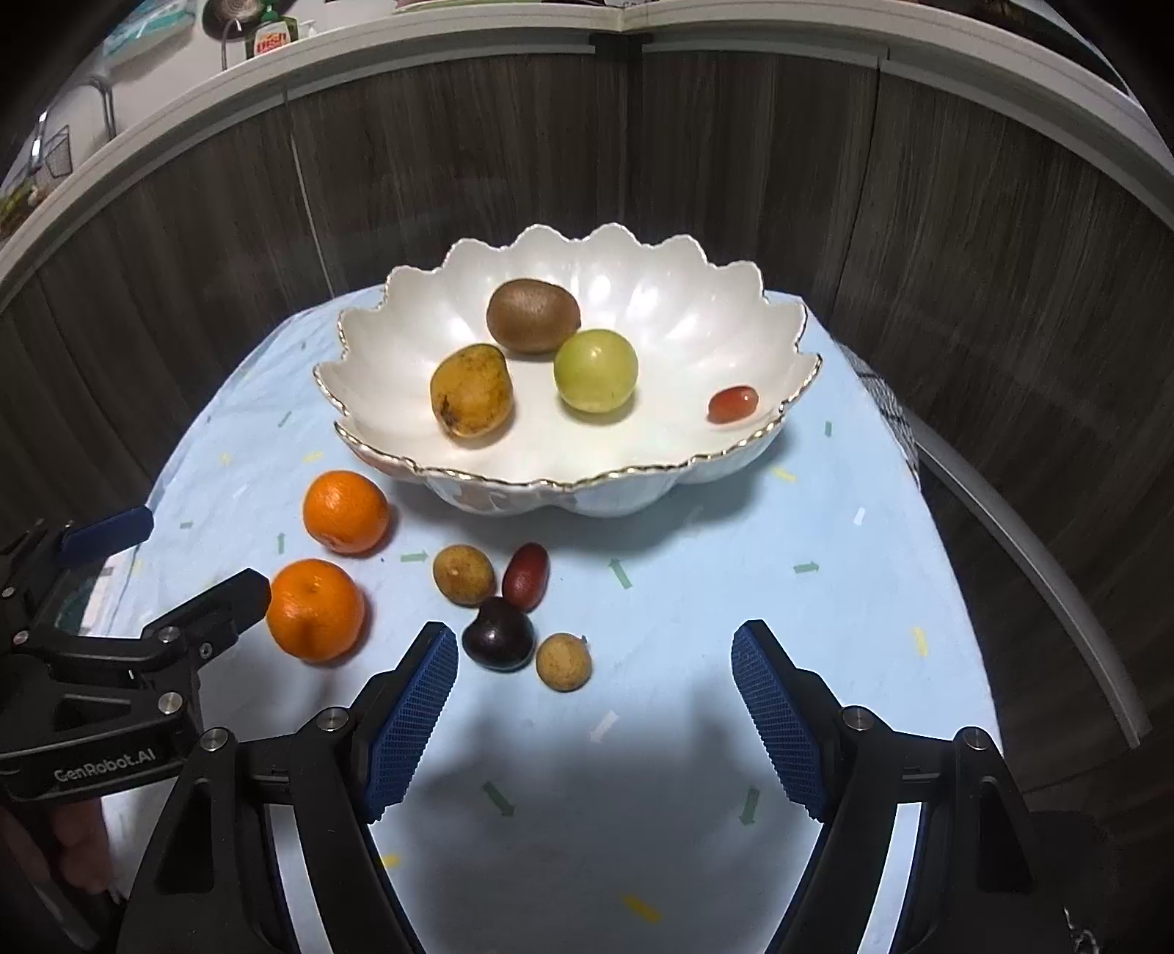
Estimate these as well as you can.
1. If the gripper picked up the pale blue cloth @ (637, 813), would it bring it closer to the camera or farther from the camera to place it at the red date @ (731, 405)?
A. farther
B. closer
A.
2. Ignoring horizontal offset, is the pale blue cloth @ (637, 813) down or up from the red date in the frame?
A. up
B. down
B.
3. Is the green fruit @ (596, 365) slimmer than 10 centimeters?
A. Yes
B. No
A.
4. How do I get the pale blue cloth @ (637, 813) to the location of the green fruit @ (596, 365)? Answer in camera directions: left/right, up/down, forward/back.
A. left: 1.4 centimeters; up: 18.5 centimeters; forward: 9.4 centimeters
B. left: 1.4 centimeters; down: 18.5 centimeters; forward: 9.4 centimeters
A.
